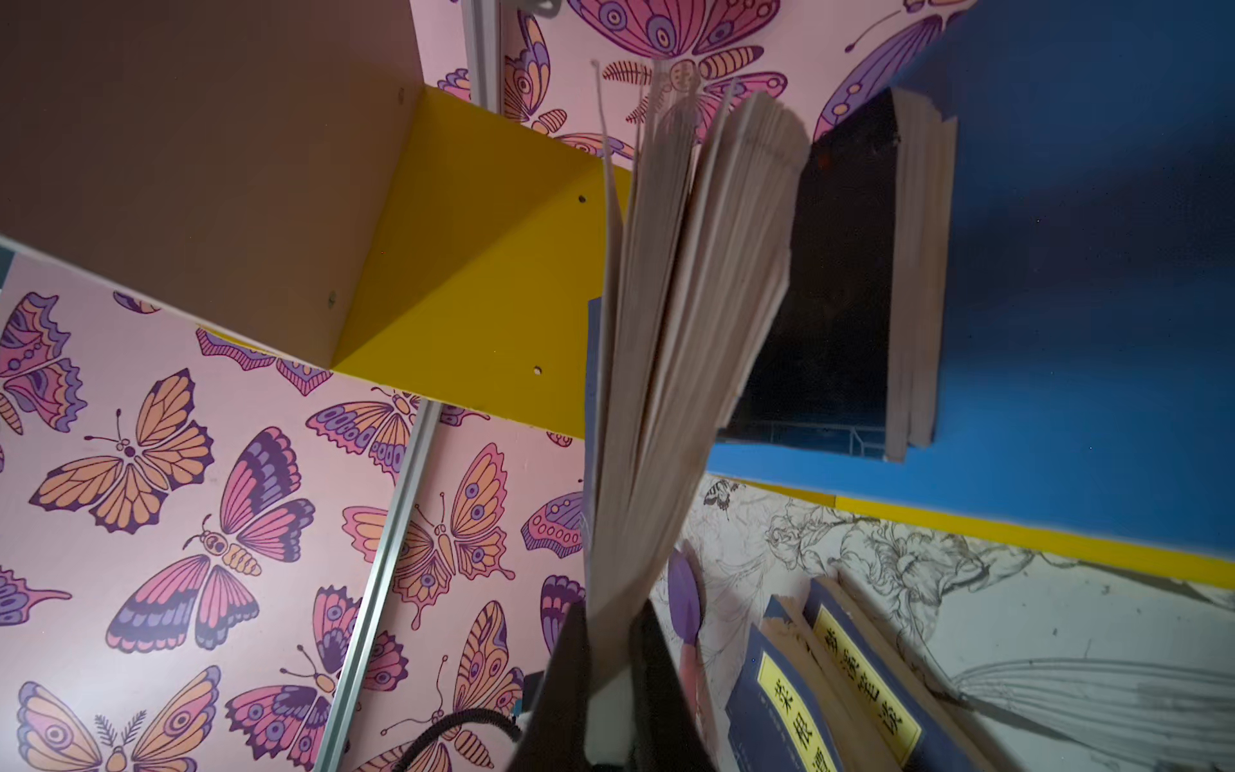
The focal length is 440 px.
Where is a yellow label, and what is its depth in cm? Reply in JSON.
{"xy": [795, 716], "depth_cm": 30.3}
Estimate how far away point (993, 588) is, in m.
0.25
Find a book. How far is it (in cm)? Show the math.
Position in the image: (842, 381)
Opposite edges: (824, 449), (865, 103)
Size in the image = √((865 − 824)² + (449 − 103)²) = 348 px
True size ≈ 13.8 cm
Depth = focal length × true size / size in the image = 440 × 13.8 / 348 = 17.4 cm
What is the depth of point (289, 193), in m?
0.18
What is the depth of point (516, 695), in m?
0.68
